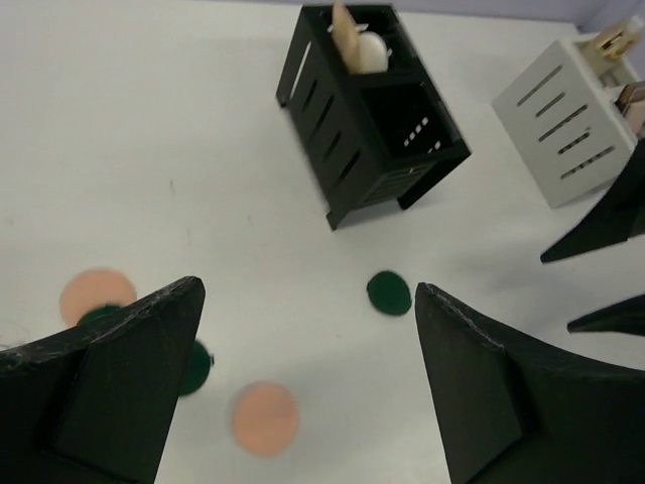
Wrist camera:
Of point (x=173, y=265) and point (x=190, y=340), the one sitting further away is point (x=173, y=265).
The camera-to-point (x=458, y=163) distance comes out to 39 cm.
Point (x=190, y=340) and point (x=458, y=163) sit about 33 cm from each other.
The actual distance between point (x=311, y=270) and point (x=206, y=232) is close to 12 cm.
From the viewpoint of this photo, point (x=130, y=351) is 10 cm away.
